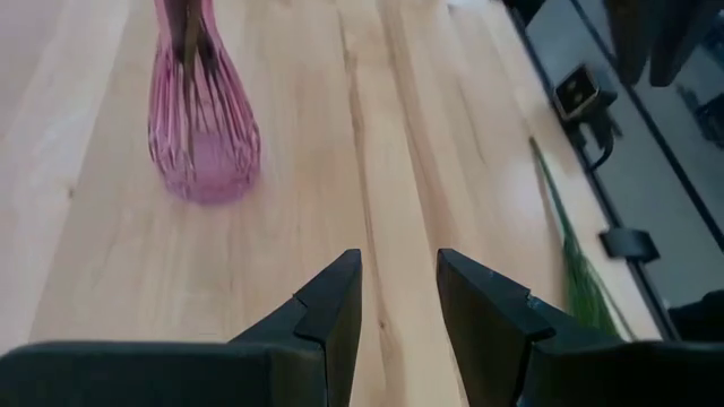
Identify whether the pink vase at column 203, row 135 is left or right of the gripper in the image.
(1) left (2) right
1
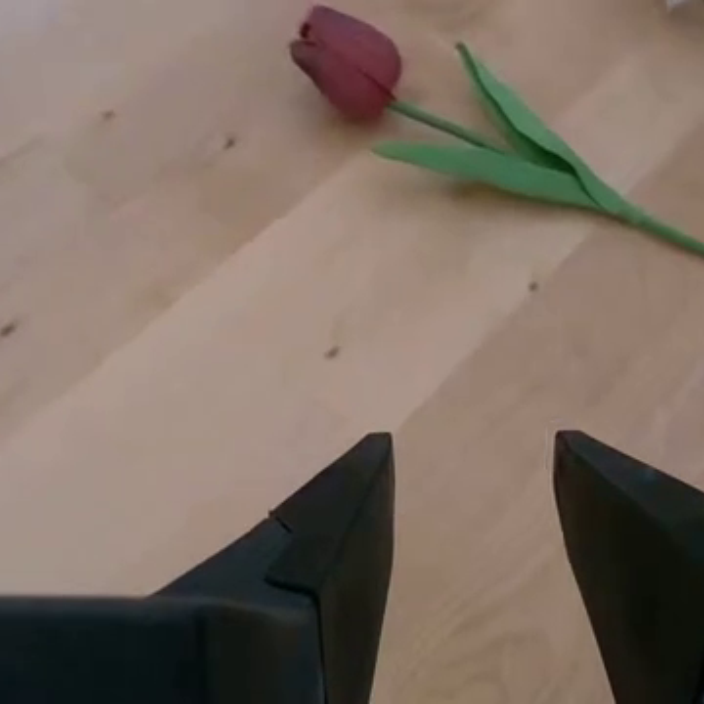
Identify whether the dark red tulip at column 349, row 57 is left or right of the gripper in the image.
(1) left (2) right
1
